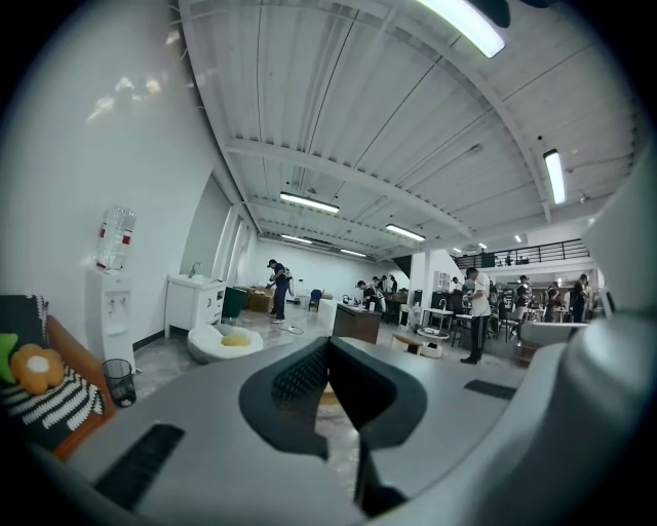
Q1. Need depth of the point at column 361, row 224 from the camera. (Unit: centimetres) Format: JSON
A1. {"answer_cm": 415.6}

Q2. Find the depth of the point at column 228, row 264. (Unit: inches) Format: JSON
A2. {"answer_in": 157.6}

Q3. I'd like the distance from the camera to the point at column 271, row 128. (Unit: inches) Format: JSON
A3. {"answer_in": 62.3}

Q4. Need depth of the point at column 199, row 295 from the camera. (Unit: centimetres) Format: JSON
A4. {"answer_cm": 151.5}

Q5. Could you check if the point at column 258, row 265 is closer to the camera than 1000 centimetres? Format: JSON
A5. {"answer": true}

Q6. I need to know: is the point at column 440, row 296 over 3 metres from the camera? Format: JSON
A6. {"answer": true}

